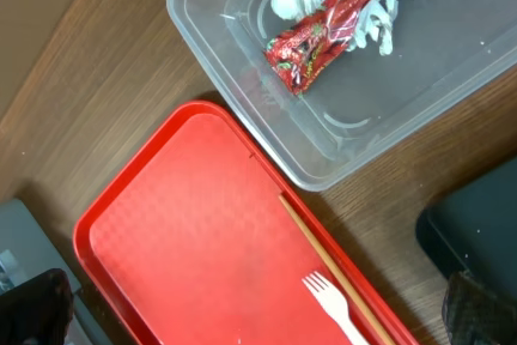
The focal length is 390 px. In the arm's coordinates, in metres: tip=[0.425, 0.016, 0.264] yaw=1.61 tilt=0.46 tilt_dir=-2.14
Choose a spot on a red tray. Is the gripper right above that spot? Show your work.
Red tray: pixel (198, 256)
Going straight down, the gripper lands at: (360, 157)
Offset right in the image ≈ -0.186 m
Offset up in the image ≈ -0.149 m
Image right, in the arm's axes = (cos(yaw), sin(yaw)) = (cos(1.61), sin(1.61)) = (-0.039, 0.999)
Image up, in the arm's axes = (-sin(yaw), cos(yaw)) = (-0.999, -0.039)
Move = offset right · image right + offset up · image up = -0.186 · (-0.039, 0.999) + (-0.149) · (-0.999, -0.039) = (0.156, -0.180) m
Target = tip + move = (0.425, 0.016) + (0.156, -0.180) = (0.581, -0.164) m
Distance to move = √(0.156² + (-0.180)²) = 0.238 m
Lined up (within 0.02 m)? 0.238 ≥ 0.02, so no
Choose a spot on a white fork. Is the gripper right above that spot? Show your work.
White fork: pixel (328, 296)
Going straight down, the gripper lands at: (360, 157)
Offset right in the image ≈ -0.035 m
Offset up in the image ≈ -0.159 m
Image right, in the arm's axes = (cos(yaw), sin(yaw)) = (cos(1.61), sin(1.61)) = (-0.039, 0.999)
Image up, in the arm's axes = (-sin(yaw), cos(yaw)) = (-0.999, -0.039)
Move = offset right · image right + offset up · image up = -0.035 · (-0.039, 0.999) + (-0.159) · (-0.999, -0.039) = (0.160, -0.029) m
Target = tip + move = (0.425, 0.016) + (0.160, -0.029) = (0.585, -0.013) m
Distance to move = √(0.160² + (-0.029)²) = 0.163 m
Lined up (within 0.02 m)? 0.163 ≥ 0.02, so no
